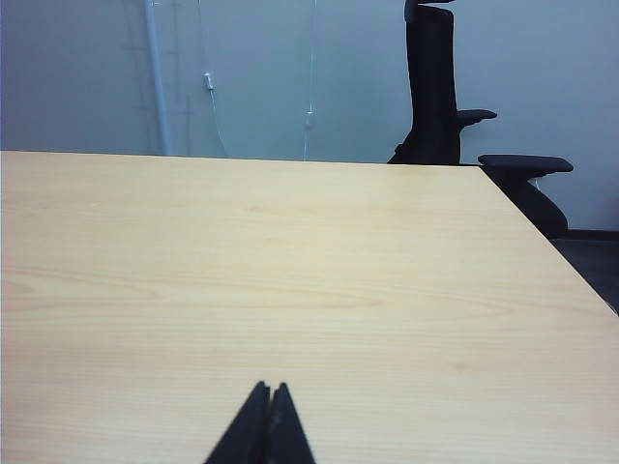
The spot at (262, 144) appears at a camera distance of 75.8 in.
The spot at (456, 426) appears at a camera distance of 10.9 in.
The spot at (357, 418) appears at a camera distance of 11.1 in.
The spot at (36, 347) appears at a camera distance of 12.9 in.
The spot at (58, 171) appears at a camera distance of 25.3 in.
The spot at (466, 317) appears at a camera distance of 14.7 in.
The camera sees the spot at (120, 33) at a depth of 68.0 in.
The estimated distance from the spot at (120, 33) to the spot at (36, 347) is 68.3 in.
